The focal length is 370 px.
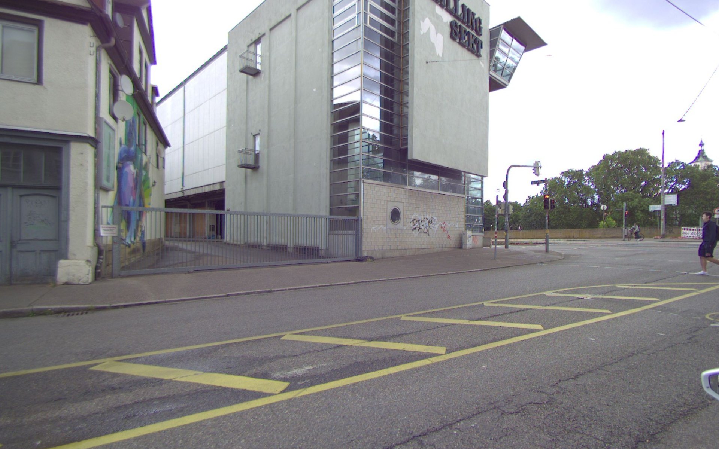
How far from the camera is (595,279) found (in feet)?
32.8

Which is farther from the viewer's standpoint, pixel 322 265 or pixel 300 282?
pixel 322 265

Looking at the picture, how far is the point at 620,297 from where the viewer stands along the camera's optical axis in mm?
7584

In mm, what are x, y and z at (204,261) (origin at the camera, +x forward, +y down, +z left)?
(14381, 1276, 6159)

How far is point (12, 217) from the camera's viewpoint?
29.8 ft

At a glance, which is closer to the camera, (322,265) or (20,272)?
(20,272)

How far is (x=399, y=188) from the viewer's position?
19652mm

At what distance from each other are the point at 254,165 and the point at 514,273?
18406 millimetres

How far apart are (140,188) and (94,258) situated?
789 cm

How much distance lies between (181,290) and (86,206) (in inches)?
143

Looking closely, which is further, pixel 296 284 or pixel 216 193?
pixel 216 193

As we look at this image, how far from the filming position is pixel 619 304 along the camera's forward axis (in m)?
6.92

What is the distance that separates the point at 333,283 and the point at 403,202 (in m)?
10.6

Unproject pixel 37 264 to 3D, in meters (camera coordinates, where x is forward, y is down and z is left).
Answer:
(9.28, 0.90, 8.17)

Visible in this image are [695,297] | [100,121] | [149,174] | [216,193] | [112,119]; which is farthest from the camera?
[216,193]

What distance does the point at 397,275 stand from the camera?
1188 cm

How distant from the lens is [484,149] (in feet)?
78.6

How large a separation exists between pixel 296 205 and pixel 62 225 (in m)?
12.4

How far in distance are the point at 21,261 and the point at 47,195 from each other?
5.52ft

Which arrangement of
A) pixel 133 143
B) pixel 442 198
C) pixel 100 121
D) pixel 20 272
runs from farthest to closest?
pixel 442 198 > pixel 133 143 > pixel 100 121 > pixel 20 272

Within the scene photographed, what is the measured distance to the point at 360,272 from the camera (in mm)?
12376

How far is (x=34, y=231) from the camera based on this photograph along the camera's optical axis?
925cm

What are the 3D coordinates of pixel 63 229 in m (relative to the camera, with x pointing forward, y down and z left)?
(9.32, 0.06, 7.56)
